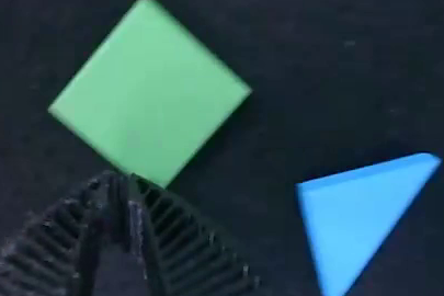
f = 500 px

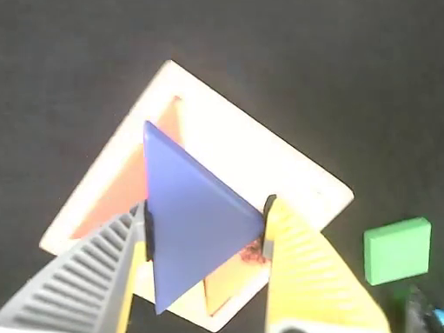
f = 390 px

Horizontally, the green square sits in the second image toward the right.
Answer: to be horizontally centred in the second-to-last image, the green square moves right.
